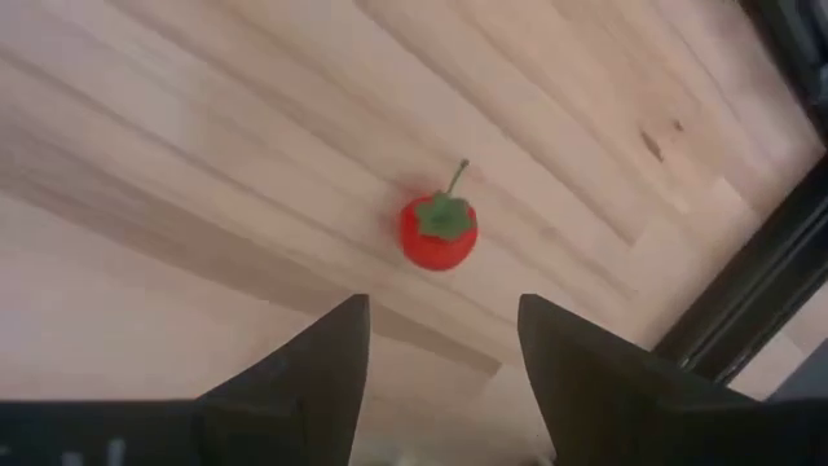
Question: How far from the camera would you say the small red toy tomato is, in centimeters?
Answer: 19.5 cm

